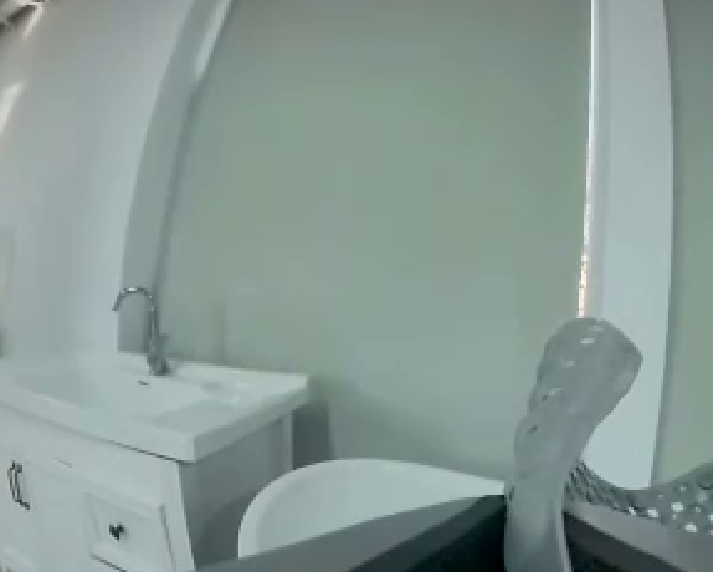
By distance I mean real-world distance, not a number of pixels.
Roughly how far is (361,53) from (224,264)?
890 mm

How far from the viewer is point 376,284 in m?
1.23

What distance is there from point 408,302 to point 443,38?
95.6 centimetres

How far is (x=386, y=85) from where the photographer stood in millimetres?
1285

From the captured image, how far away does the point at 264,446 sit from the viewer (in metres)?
0.98

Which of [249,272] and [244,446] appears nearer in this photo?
[244,446]

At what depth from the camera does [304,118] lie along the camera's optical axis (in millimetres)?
1374

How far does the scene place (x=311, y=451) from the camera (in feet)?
4.13

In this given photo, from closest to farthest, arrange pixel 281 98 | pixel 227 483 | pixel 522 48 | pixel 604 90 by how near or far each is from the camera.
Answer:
pixel 227 483 < pixel 604 90 < pixel 522 48 < pixel 281 98

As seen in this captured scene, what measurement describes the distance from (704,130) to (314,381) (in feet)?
5.35

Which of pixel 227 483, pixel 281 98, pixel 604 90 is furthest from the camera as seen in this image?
pixel 281 98

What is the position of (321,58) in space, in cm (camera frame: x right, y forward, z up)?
(-17.8, 138.5, 84.1)

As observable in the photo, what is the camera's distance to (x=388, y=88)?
128.1cm

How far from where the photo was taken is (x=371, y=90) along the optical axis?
4.268ft

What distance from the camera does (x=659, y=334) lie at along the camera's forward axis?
2.616 feet

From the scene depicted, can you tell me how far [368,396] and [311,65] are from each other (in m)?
1.20

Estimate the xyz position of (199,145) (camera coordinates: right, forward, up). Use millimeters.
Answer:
(-629, 1520, 534)

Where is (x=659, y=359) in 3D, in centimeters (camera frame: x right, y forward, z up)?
(81.2, 78.8, -20.1)

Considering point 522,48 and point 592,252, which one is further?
point 522,48

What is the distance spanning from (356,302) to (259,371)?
1.377ft

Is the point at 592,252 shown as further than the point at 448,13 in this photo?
No

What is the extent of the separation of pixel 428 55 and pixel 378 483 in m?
1.37

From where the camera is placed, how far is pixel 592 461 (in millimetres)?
826
